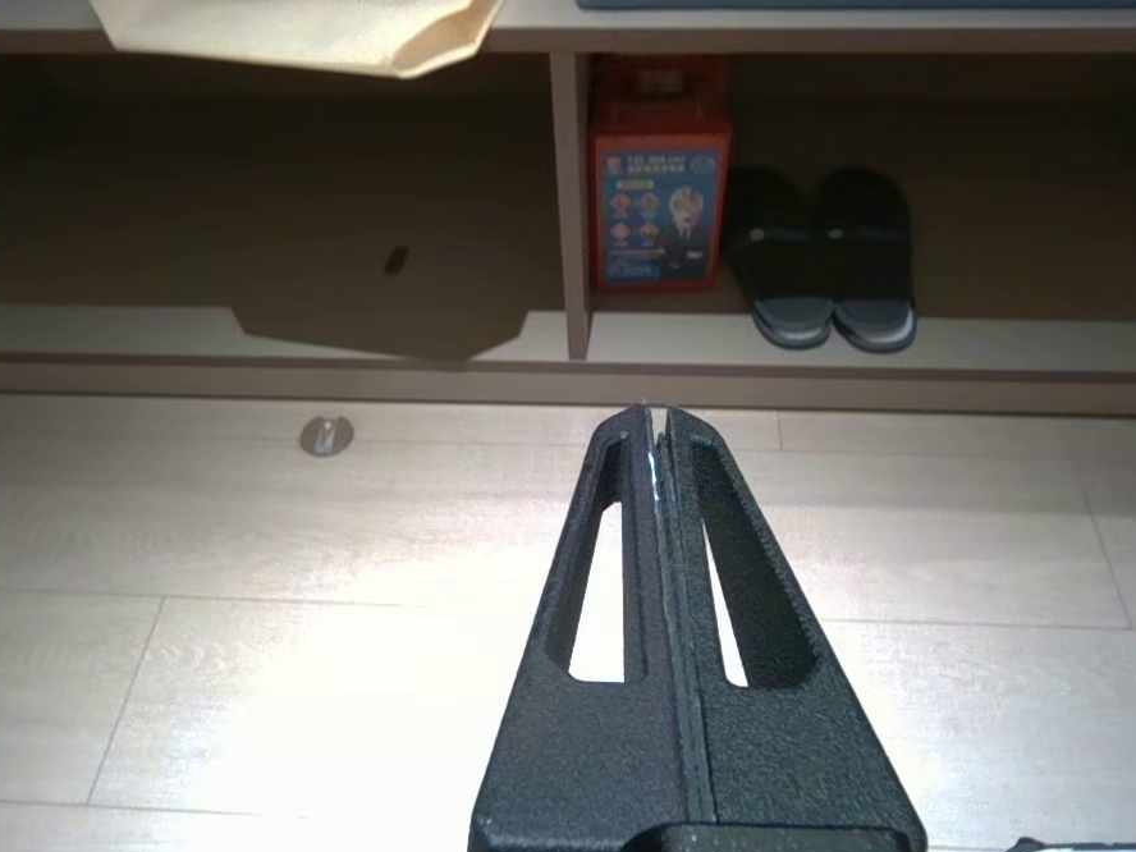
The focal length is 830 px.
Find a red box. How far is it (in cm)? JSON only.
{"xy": [662, 129], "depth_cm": 79.1}
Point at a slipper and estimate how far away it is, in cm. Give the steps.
Position in the image: (861, 209)
Opposite edges: (828, 263), (911, 257)
Apparent span = √((911 − 828)² + (263 − 257)²) = 83 px
Actual span ≈ 9.4 cm
Depth = focal length × actual span / apparent span = 830 × 9.4 / 83 = 94.0 cm
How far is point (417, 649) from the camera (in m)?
0.777
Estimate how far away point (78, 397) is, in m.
0.966
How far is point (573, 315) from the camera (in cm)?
83.7
